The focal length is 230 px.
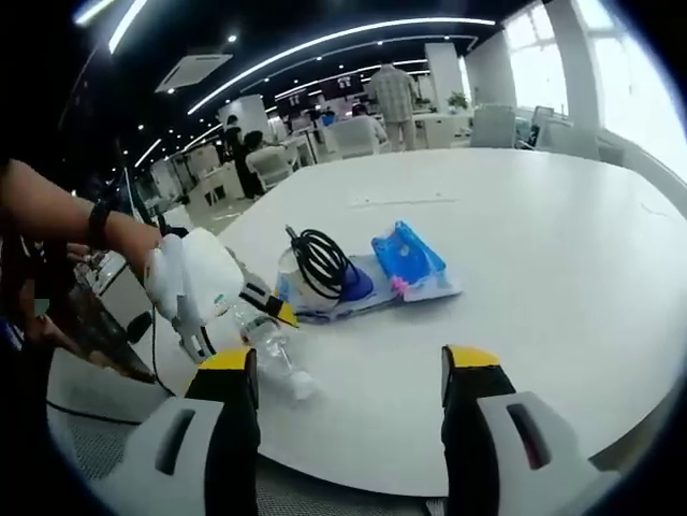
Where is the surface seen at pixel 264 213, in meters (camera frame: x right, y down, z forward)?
(-0.288, -0.142, 0.743)

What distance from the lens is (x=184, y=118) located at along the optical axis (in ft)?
12.422

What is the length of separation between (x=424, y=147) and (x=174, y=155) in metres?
5.723

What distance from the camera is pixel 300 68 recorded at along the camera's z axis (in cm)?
400.9

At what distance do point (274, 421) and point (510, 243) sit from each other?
17.81 inches

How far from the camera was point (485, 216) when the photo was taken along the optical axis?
41.9 cm

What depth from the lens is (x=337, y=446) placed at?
165mm

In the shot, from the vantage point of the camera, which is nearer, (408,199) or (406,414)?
(406,414)

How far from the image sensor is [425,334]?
252mm

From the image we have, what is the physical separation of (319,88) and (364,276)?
3433 mm

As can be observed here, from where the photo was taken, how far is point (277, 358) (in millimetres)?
233

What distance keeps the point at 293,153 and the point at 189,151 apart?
386.2 cm

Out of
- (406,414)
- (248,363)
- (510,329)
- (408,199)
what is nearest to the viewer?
(248,363)

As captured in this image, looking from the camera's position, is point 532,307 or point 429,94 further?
point 429,94

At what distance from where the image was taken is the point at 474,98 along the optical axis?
12.023 feet

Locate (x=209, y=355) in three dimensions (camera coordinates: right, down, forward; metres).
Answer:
(-0.148, 0.108, 0.193)

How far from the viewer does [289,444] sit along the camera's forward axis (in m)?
0.171

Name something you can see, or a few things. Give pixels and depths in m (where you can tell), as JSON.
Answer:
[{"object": "blue packet", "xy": [408, 257], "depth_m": 0.314}, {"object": "coiled black cable", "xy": [320, 263]}]
